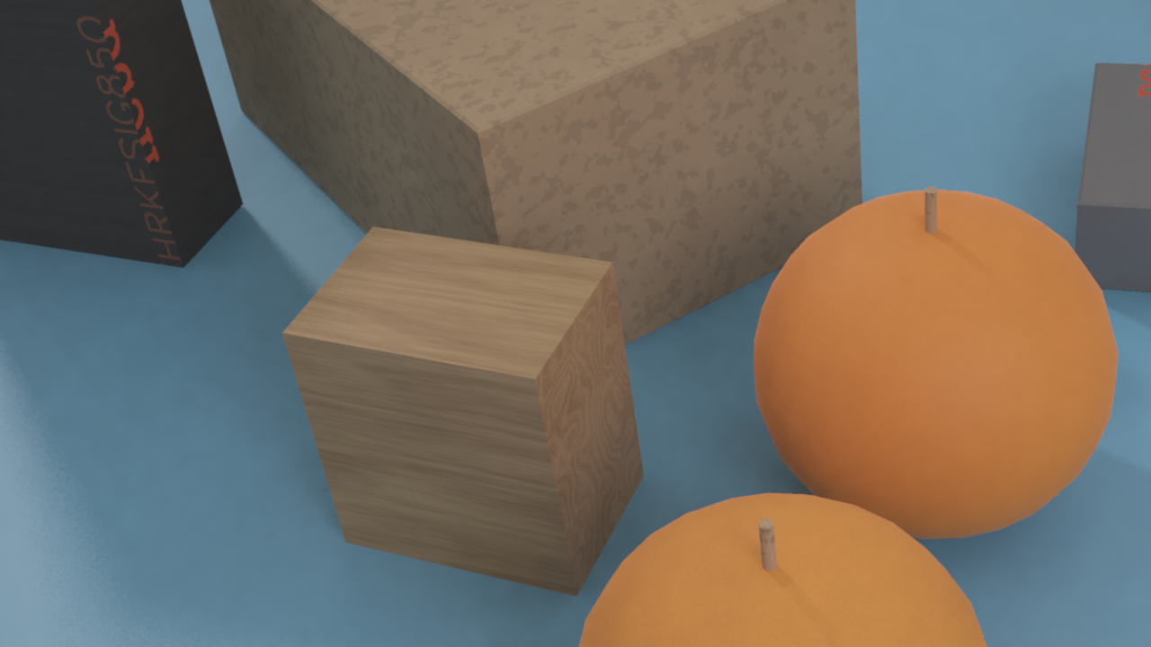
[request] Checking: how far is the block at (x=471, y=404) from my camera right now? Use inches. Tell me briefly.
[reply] 14.2 inches from the camera.
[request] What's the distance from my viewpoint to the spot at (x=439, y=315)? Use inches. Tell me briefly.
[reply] Close to 14.6 inches.
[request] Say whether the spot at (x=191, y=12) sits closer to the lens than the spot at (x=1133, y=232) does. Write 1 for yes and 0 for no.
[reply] 0
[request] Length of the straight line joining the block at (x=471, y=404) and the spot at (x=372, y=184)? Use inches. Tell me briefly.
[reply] Estimated: 5.7 inches.
